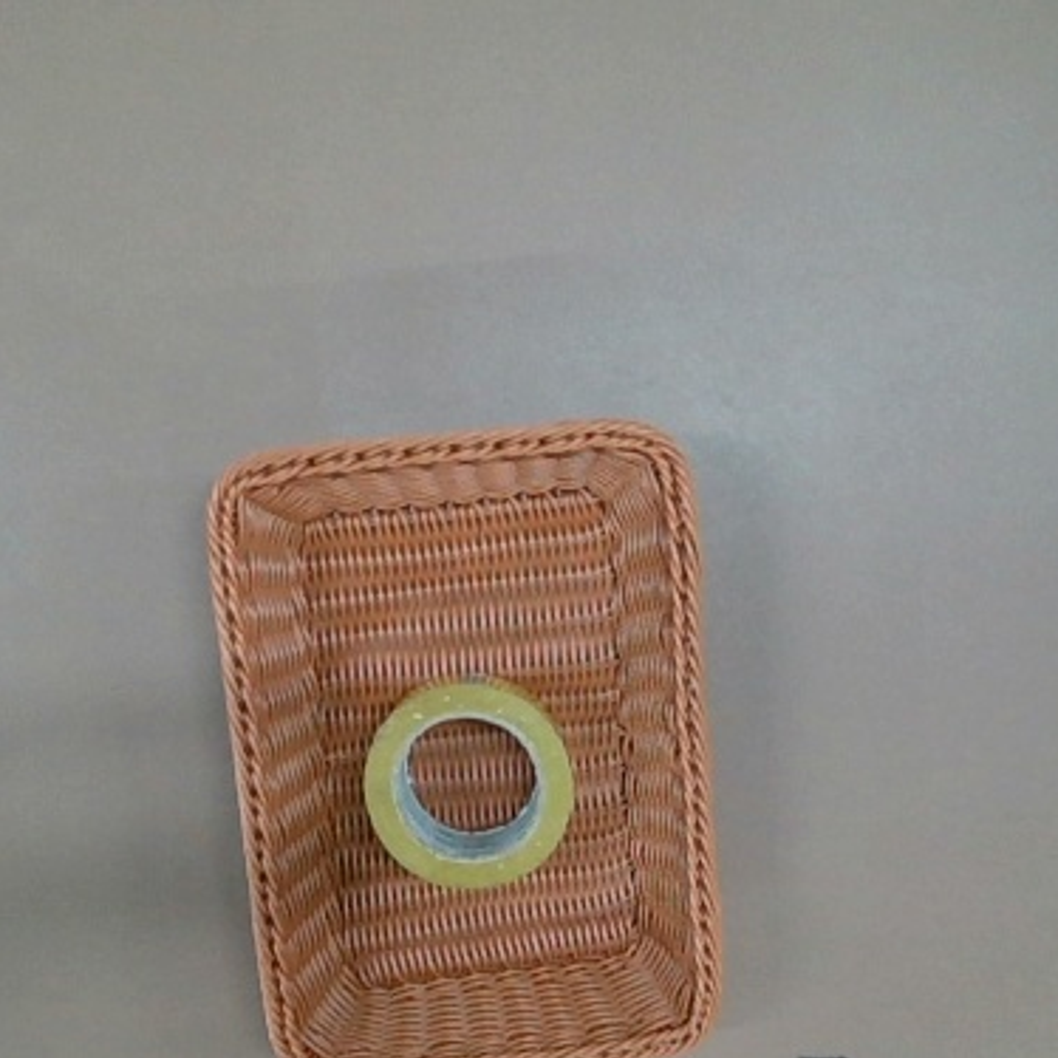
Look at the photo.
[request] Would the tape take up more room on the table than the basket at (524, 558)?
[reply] no
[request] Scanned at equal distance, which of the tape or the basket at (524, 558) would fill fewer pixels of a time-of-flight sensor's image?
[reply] the tape
